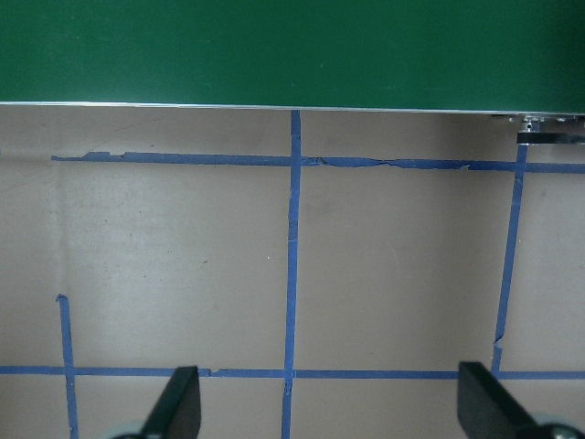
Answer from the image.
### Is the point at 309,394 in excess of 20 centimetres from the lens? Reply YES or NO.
YES

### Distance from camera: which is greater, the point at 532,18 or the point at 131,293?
the point at 131,293

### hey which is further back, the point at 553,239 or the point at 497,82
the point at 553,239

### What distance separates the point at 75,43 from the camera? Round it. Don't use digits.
thirty-five centimetres

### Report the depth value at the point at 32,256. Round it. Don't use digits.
forty-five centimetres

